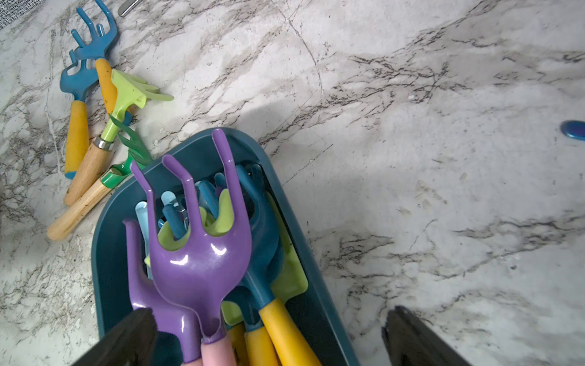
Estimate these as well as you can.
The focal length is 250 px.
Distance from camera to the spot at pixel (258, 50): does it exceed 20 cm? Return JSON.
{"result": true}
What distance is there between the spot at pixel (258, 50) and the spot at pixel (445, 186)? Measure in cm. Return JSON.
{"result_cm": 21.9}
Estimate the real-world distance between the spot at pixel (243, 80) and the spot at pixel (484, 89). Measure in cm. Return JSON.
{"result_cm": 21.3}
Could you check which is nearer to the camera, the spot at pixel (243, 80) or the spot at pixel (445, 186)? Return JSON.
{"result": "spot at pixel (445, 186)"}
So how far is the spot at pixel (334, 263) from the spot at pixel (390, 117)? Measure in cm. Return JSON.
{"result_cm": 12.3}
